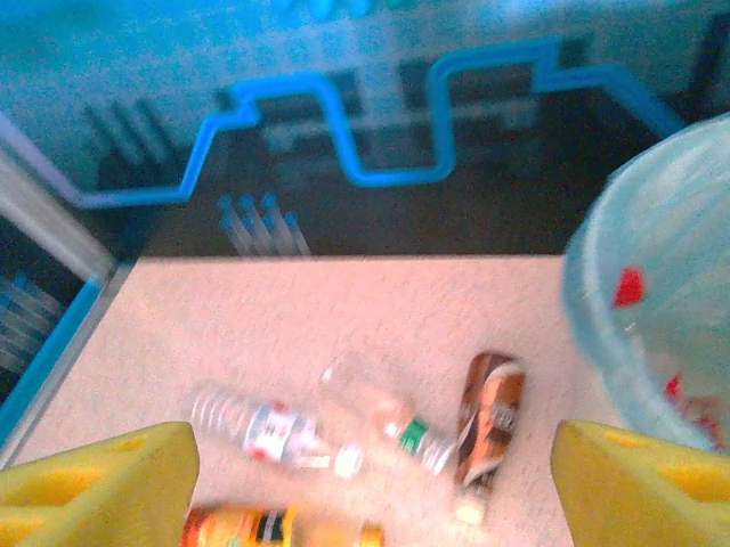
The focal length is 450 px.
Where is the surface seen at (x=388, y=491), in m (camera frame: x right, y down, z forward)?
(0.023, 0.228, 0.473)

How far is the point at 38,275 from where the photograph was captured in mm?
743

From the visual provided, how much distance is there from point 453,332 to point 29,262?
2.271ft

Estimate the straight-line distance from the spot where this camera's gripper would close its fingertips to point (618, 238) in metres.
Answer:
0.24

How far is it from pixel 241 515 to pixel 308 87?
1.464ft

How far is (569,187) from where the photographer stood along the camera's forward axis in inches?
20.19

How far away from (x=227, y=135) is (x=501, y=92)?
1.064 ft

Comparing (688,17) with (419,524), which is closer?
(688,17)

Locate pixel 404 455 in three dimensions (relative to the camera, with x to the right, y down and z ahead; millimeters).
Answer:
(42, 196, 492)

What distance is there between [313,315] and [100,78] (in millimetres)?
392

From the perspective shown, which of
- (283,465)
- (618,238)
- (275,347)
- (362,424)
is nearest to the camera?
(618,238)

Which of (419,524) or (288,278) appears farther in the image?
(288,278)

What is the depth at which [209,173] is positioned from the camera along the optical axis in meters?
0.61

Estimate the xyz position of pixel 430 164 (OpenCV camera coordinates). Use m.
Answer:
(0.075, -0.134, 0.527)

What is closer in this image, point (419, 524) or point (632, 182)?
point (632, 182)

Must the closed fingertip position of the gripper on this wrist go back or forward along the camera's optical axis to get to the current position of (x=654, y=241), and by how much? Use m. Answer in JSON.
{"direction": "forward", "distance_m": 0.208}

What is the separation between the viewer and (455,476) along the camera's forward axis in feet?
1.46

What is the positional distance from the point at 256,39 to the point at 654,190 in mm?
384

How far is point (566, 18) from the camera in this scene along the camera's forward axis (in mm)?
378

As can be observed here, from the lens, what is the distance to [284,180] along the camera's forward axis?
1.946 feet

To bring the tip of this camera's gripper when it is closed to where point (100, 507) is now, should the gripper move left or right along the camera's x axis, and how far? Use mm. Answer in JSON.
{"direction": "left", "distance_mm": 38}

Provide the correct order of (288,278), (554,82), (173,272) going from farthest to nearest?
(173,272) > (288,278) > (554,82)

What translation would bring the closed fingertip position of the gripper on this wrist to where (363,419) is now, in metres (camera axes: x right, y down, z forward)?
(-0.005, 0.119, 0.391)

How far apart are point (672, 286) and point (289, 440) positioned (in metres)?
0.38

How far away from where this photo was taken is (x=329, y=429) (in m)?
0.53

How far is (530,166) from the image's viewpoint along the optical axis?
0.50 metres

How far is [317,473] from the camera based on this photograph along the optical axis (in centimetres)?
50.3
